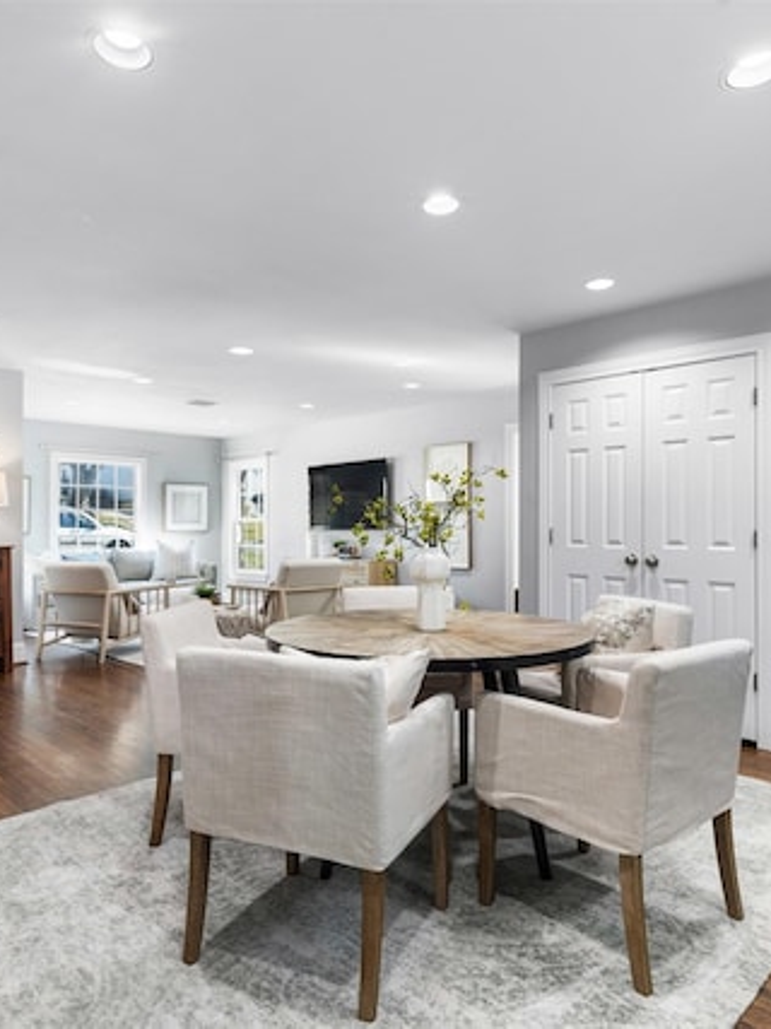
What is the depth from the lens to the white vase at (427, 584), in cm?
268.2
